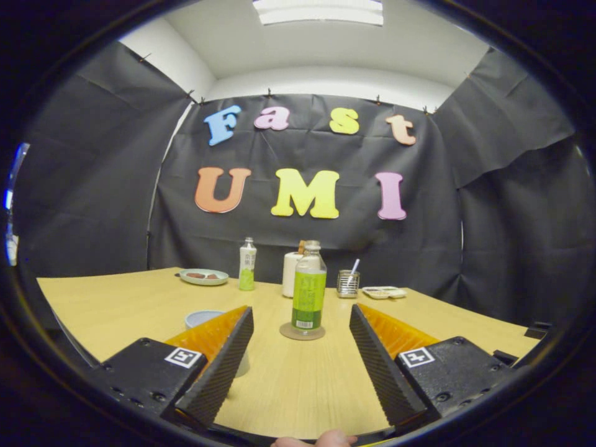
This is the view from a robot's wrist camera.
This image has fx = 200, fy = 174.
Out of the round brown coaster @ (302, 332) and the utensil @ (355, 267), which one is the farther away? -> The utensil
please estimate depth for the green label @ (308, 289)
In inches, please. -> 14.0 inches
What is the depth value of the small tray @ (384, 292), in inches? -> 26.0 inches
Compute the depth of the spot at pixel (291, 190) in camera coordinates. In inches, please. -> 40.4 inches
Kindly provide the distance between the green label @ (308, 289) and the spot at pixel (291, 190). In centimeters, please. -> 75.3 centimeters
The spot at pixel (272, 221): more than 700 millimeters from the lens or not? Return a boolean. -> True
